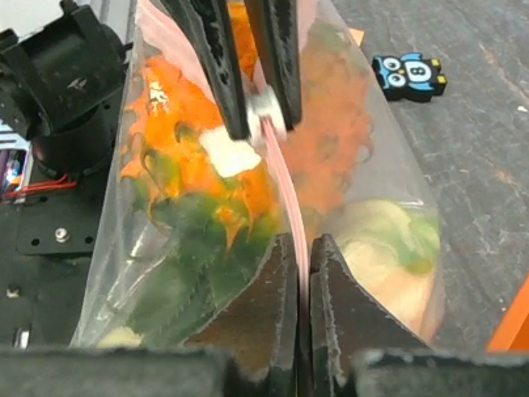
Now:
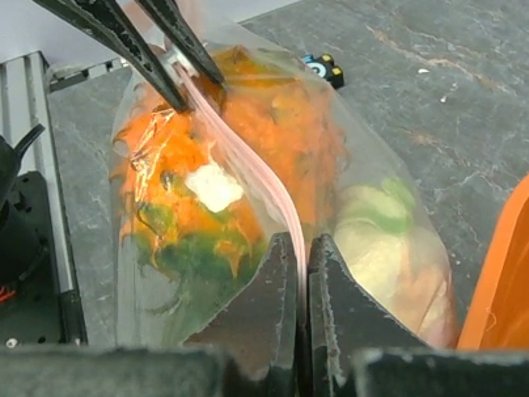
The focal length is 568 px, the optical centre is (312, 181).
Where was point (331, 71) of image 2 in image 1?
[436, 77]
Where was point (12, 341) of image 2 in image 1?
[61, 231]
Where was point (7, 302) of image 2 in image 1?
[64, 190]
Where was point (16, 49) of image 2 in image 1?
out of view
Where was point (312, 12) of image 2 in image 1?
[430, 10]
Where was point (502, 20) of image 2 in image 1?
out of view
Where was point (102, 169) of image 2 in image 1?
hidden
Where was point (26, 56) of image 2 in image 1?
out of view
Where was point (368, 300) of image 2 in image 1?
on the gripper
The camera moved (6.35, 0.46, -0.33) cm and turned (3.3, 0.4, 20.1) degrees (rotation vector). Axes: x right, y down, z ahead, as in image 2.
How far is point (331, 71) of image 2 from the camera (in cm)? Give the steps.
Match in image 1: (436, 77)
Lens distortion: small
Without the rotation = (436, 77) rotated by (-3.3, -0.4, -20.1) degrees = (394, 75)
Shift in x = 394 − 331 = 63 px
Pixels from centre = 394 − 312 = 82 px
Depth = (focal length × move right − pixels from centre × move ahead) / shift = (568 × 6.35 − 82 × (-0.33)) / 63 = (3606.8 − (-27.06)) / 63 = 3633.86 / 63 = 57.7 cm
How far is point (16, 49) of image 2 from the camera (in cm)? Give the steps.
Match in image 1: out of view, so can't triangulate
Estimated depth ≈ 68.3 cm
